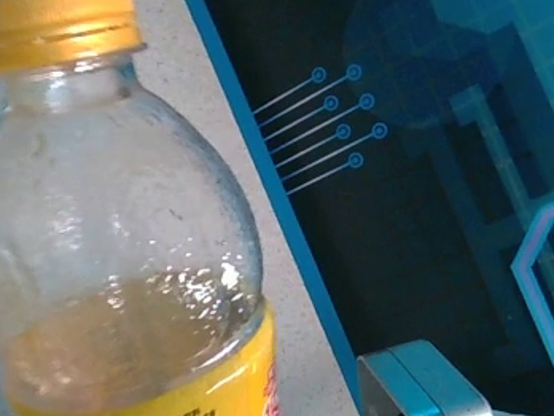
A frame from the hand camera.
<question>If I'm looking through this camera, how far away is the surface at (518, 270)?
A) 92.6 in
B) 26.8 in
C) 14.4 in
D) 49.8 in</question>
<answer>B) 26.8 in</answer>
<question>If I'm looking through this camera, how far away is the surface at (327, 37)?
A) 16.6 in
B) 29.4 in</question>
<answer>B) 29.4 in</answer>
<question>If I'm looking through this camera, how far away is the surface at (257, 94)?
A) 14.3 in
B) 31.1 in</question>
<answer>B) 31.1 in</answer>
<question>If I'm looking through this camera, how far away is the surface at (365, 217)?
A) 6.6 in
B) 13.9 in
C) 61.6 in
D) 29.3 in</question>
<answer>D) 29.3 in</answer>
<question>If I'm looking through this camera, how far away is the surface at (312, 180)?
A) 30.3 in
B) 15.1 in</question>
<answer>A) 30.3 in</answer>
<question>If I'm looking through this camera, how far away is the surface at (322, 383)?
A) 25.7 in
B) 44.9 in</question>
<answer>A) 25.7 in</answer>
